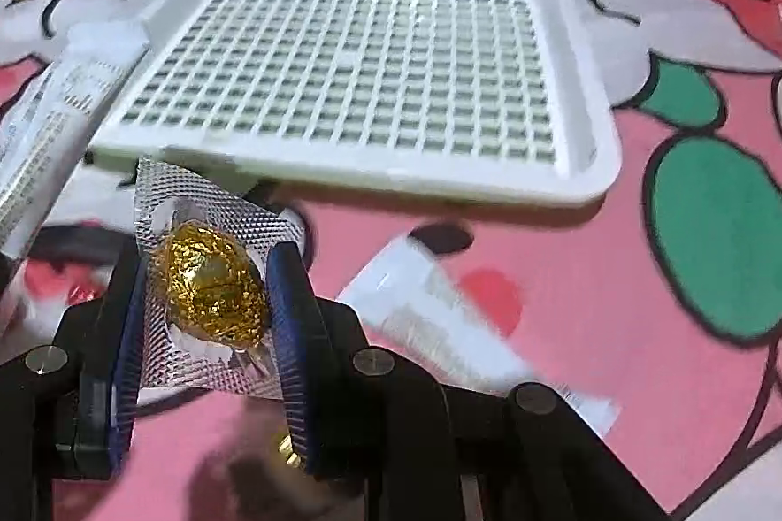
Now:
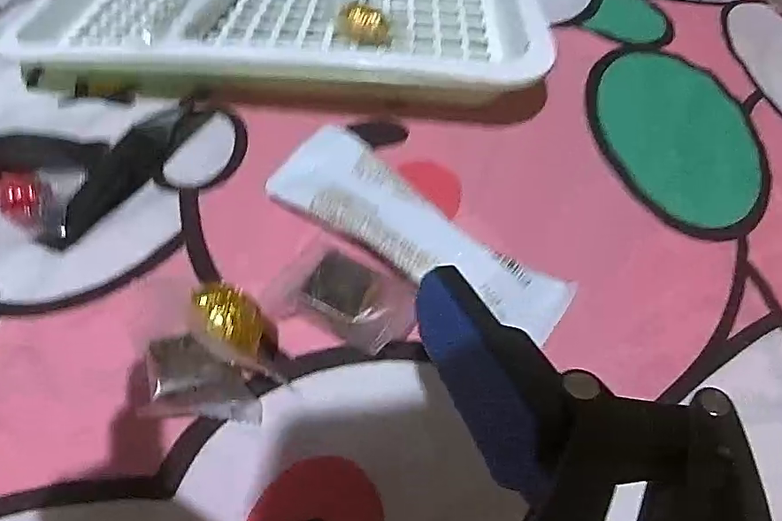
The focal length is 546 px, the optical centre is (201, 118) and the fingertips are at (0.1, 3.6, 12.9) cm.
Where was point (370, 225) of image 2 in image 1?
[439, 351]
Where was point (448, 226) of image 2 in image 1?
[510, 349]
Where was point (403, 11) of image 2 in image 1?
[469, 94]
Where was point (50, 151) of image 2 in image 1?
[113, 246]
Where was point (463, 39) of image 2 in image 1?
[527, 130]
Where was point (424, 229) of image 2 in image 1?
[489, 358]
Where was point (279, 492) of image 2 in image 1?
out of view
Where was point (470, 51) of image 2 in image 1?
[534, 146]
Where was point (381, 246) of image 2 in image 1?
[449, 373]
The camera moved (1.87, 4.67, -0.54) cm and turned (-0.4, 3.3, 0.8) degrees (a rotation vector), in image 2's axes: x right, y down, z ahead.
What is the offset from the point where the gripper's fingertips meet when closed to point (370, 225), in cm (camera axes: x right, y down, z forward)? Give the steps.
Match in image 1: (439, 351)
Lens distortion: too large to triangulate
Depth by eye ≈ 19.1 cm
Right of the camera ≈ 6.2 cm
Down from the camera ≈ 3.9 cm
From the fingertips = (right, down, depth) - fingertips = (6.2, 3.9, 19.1) - (0.1, 3.6, 12.9) = (6.1, 0.3, 6.2) cm
Would closing now pinch that exact spot? no
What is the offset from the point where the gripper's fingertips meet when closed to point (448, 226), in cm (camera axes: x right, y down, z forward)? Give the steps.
Match in image 1: (510, 349)
Lens distortion: too large to triangulate
Depth by eye ≈ 17.7 cm
Right of the camera ≈ 8.8 cm
Down from the camera ≈ 3.8 cm
From the fingertips = (right, down, depth) - fingertips = (8.8, 3.8, 17.7) - (0.1, 3.6, 12.9) = (8.7, 0.2, 4.8) cm
Would closing now pinch that exact spot? no
